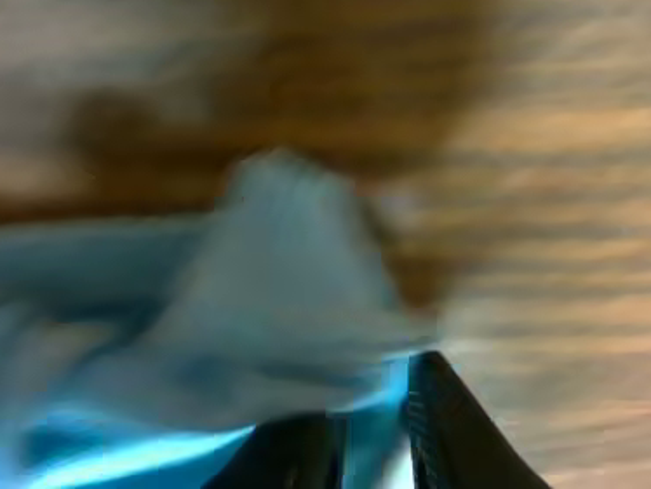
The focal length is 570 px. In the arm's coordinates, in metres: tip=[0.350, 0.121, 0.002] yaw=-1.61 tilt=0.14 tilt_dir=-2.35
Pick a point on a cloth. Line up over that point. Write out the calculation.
Cloth: pixel (58, 355)
Spot straight below the gripper: (374, 380)
Gap right in the image ≈ -0.048 m
Gap up in the image ≈ 0.010 m
Image right, in the arm's axes = (cos(yaw), sin(yaw)) = (cos(-1.61), sin(-1.61)) = (-0.039, -0.999)
Image up, in the arm's axes = (-sin(yaw), cos(yaw)) = (0.999, -0.039)
Move = gap right * image right + gap up * image up = -0.048 * (-0.039, -0.999) + 0.010 * (0.999, -0.039) = (0.012, 0.048) m
Goal = tip + move = (0.350, 0.121) + (0.012, 0.048) = (0.362, 0.169) m
Length of the move = sqrt(0.012^2 + 0.048^2) = 0.049 m
Lined up already (within 0.02 m)? 0.049 >= 0.02, so no
